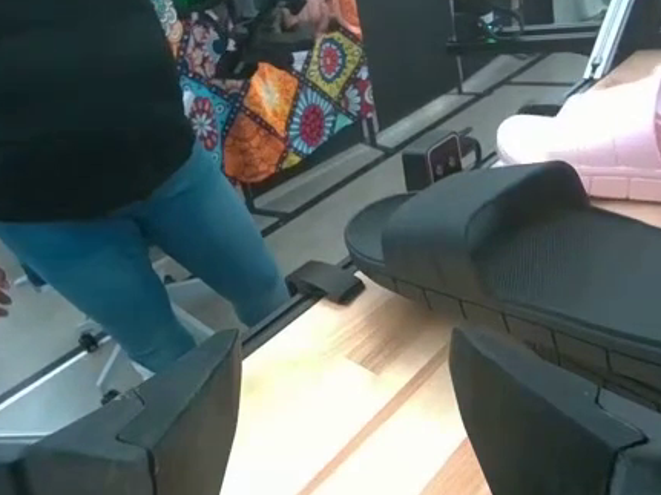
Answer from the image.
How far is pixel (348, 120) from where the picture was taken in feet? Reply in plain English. It's about 9.0 feet away.
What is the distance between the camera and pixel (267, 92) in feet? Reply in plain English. Roughly 7.5 feet from the viewpoint.
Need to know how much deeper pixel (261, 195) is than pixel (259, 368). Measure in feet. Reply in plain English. The gap is 7.0 feet.
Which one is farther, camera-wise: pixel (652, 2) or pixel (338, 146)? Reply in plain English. Pixel (338, 146) is deeper.
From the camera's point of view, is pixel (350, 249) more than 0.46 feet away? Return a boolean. true
